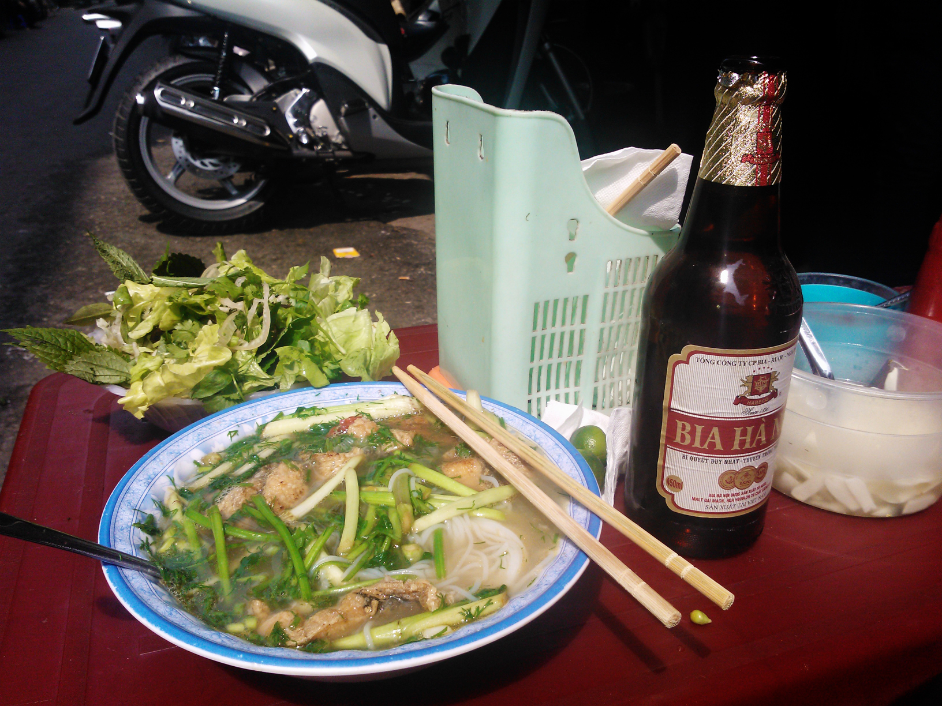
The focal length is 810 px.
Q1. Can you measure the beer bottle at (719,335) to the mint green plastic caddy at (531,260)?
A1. 115 mm

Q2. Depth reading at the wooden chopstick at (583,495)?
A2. 364 mm

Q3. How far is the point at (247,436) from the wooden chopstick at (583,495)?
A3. 204 mm

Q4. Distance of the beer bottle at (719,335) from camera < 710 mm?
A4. yes

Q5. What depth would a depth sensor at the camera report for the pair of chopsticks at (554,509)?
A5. 360 mm

